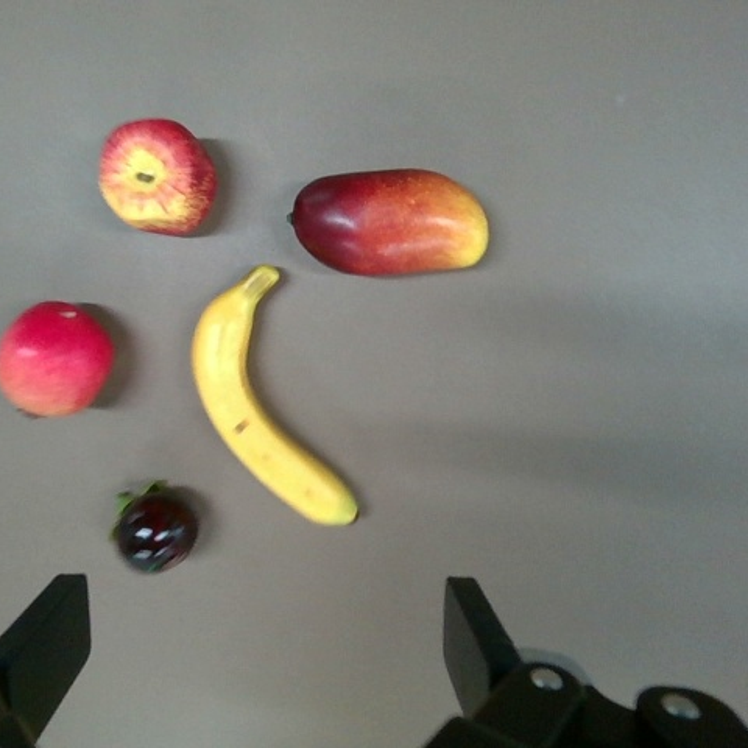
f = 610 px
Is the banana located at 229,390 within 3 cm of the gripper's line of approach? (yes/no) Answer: no
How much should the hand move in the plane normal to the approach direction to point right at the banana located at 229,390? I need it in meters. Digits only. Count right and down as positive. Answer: -0.041, -0.033
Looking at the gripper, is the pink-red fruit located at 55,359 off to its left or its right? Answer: left
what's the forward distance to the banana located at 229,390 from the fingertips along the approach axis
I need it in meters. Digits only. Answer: 0.254
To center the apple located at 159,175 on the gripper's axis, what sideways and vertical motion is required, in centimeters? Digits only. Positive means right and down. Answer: -7.8, -16.8
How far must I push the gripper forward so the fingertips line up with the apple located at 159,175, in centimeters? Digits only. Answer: 21.6
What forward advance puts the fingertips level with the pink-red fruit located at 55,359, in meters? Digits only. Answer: 0.240
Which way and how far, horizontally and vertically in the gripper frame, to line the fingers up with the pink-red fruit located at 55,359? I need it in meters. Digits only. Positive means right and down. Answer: -0.155, -0.056
